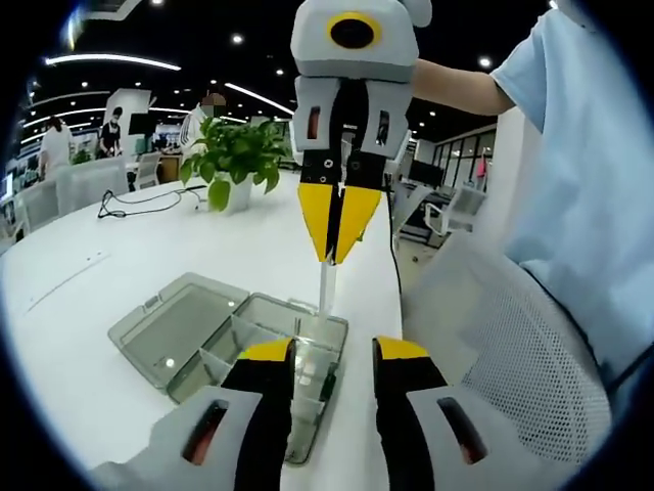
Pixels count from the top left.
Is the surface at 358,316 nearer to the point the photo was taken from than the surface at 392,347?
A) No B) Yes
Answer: A)
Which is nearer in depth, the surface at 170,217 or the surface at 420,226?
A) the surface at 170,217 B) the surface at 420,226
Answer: A)
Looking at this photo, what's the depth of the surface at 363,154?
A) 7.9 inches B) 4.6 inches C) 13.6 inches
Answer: B)
